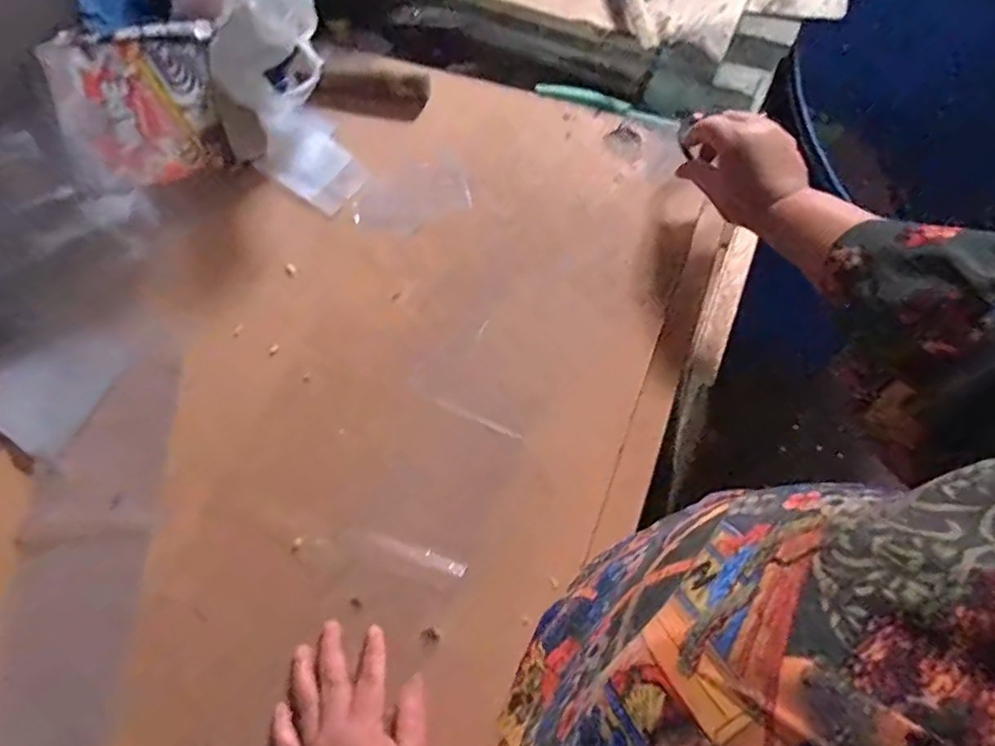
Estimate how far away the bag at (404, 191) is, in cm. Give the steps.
Edges: (353, 222), (467, 178)
Actual size ≈ 12.0 cm
Apparent size = √((467 - 353)² + (222 - 178)²) = 122 px
Focal length ≈ 600 px
Distance = focal length × actual size / apparent size = 600 × 12.0 / 122 = 59.0 cm
